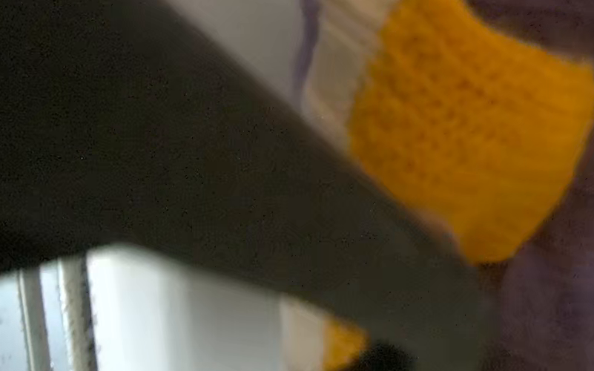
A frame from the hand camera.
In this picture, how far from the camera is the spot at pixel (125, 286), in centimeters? 14.4 centimeters.
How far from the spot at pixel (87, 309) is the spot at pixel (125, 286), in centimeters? 1.9 centimeters.
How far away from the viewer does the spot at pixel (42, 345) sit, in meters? 0.166 meters.
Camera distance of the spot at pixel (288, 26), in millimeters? 98 millimeters.
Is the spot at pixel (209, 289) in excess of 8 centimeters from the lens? Yes.
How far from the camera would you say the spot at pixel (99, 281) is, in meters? 0.148 meters.
